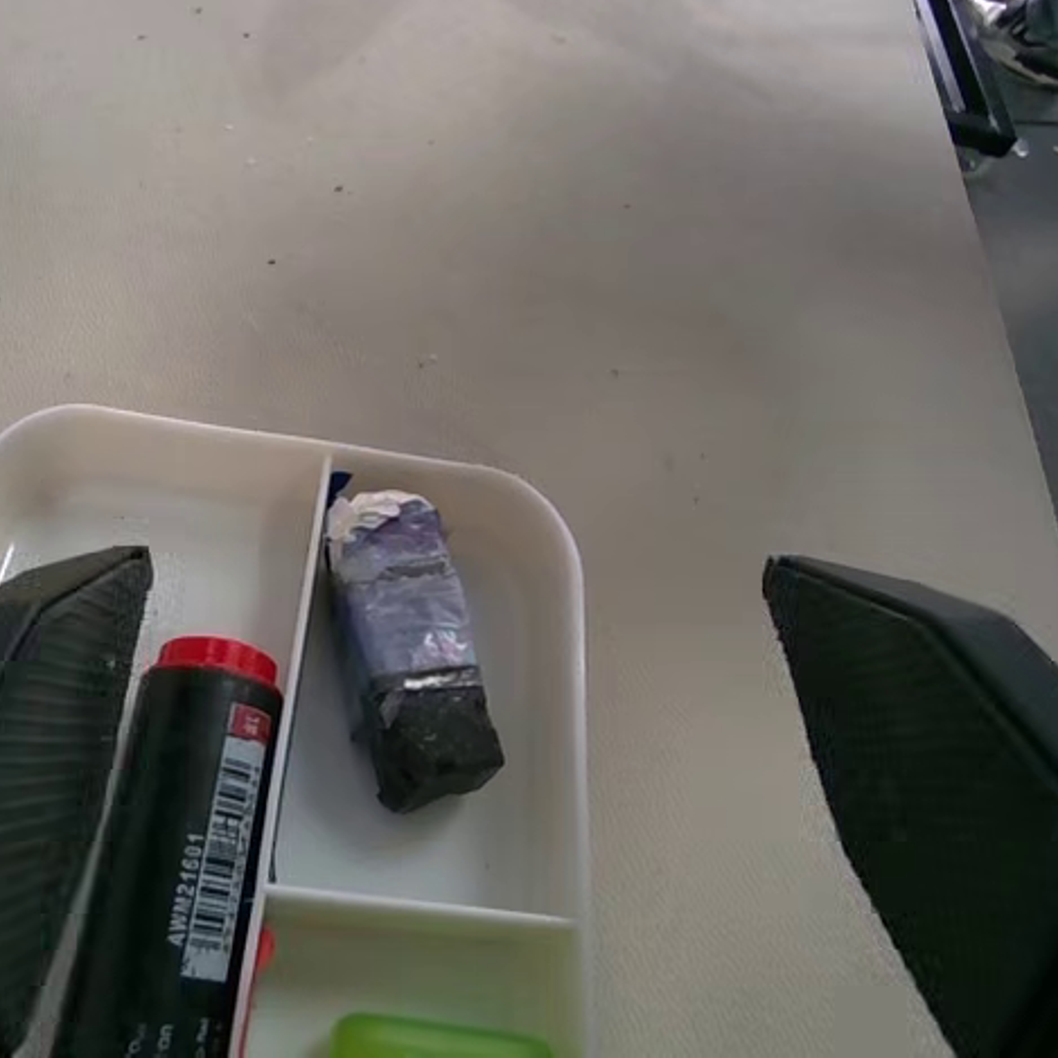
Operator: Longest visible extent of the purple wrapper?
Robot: about 0.048 metres
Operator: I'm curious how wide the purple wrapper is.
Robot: about 0.020 metres
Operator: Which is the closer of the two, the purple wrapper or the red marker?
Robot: the red marker
